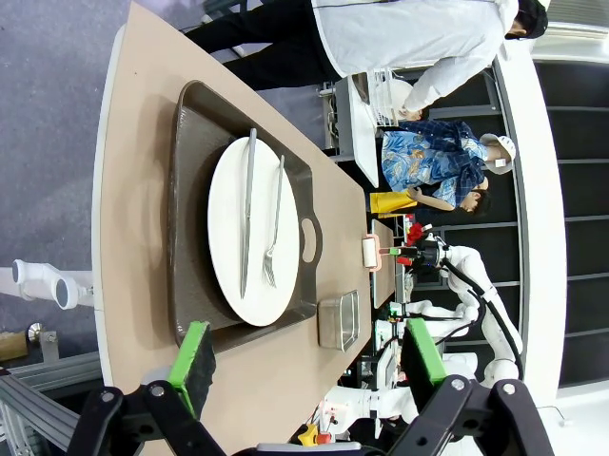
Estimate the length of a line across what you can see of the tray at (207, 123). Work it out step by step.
True span ≈ 28.6 cm
Edges: (243, 343), (247, 116)
Apparent span = sqrt((247 - 243)^2 + (343 - 116)^2) = 227 px
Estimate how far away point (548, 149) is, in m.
3.73
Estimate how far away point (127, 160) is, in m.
0.28
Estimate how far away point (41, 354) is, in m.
0.77
